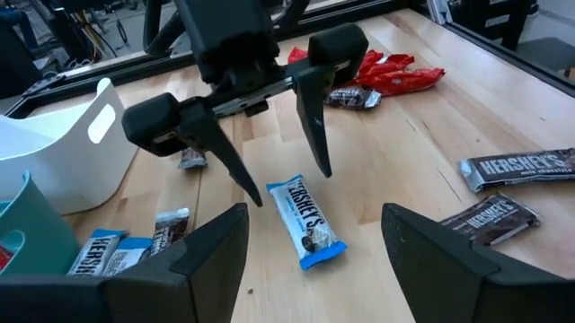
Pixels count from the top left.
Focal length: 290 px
You point straight at the teal basket near <37, 233> after moving 0.192 m to the left and 0.062 m down.
The separation between the fingertips and the white basket near <66, 144> measures 0.250 m.
Depth-wise, along the approach, the teal basket near <37, 233> lies in front of the fingers by 0.080 m.
